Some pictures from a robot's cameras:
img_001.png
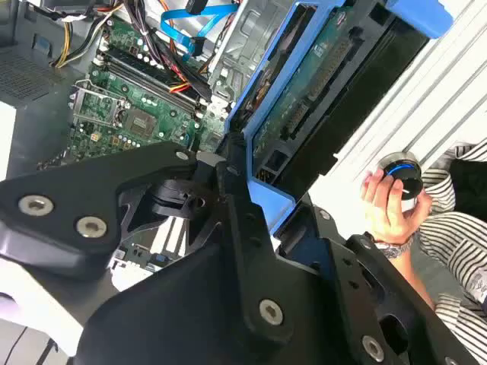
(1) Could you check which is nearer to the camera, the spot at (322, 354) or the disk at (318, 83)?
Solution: The spot at (322, 354).
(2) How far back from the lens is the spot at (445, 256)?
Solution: ~76.7 cm.
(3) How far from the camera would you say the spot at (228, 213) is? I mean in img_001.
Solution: ~8.6 cm.
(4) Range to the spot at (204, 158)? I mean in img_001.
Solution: ~12.4 cm.
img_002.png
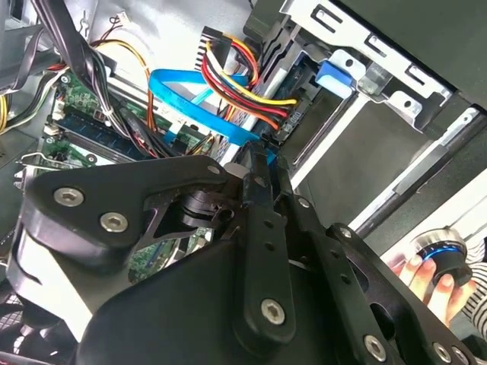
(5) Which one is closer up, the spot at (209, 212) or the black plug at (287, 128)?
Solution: The spot at (209, 212).
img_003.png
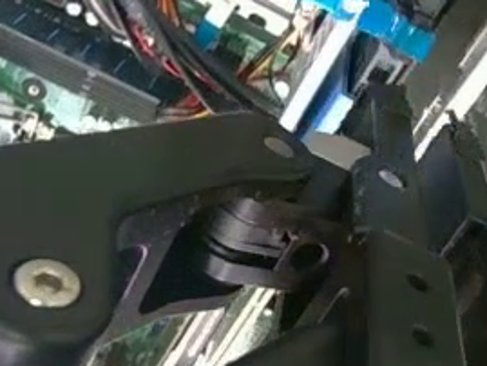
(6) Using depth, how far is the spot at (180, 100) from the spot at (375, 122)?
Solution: ~18.7 cm.
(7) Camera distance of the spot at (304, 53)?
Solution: ~25.1 cm.
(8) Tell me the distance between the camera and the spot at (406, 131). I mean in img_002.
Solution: ~18.7 cm.
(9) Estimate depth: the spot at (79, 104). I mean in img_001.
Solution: ~42.0 cm.
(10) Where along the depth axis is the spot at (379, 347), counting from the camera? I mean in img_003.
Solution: ~7.5 cm.
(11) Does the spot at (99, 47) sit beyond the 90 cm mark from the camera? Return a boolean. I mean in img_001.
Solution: False
